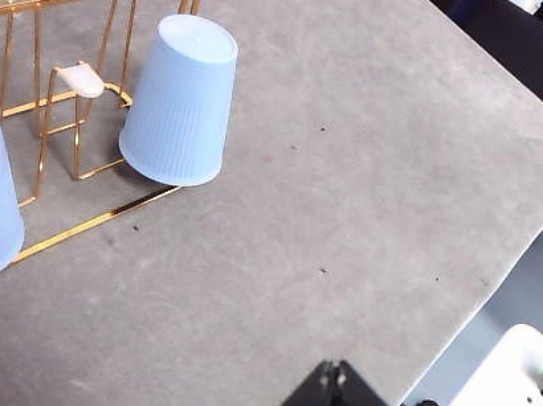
- Please work out how wide the pale blue ribbed cup at [174, 130] is. Use cm.
- 6.9 centimetres
- What's the camera's distance to the pale blue ribbed cup at [174, 130], in cm?
- 44.5 centimetres
- Figure out the length of the pale blue ribbed cup at [174, 130]. Use cm.
- 12.6 centimetres
